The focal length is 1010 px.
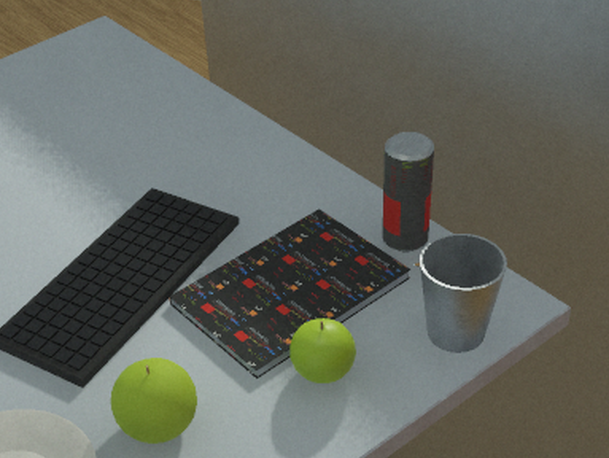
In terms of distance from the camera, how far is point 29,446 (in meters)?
0.956

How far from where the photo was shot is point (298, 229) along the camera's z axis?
1.186m

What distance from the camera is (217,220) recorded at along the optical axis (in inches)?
47.22

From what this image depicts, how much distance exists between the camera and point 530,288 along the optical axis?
111.3 cm

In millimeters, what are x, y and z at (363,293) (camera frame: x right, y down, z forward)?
(64, 70, 1097)

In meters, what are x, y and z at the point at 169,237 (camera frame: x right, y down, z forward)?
(-0.159, 0.010, 1.177)

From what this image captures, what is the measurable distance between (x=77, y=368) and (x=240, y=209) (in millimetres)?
319

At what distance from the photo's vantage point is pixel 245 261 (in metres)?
1.145

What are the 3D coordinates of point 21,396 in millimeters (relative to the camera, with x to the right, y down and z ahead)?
(-291, 172, 1014)

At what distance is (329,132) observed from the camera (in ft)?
5.430

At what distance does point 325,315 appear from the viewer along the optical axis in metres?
1.073

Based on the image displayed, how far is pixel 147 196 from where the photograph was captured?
124.1 centimetres

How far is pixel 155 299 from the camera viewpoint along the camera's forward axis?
1.100m
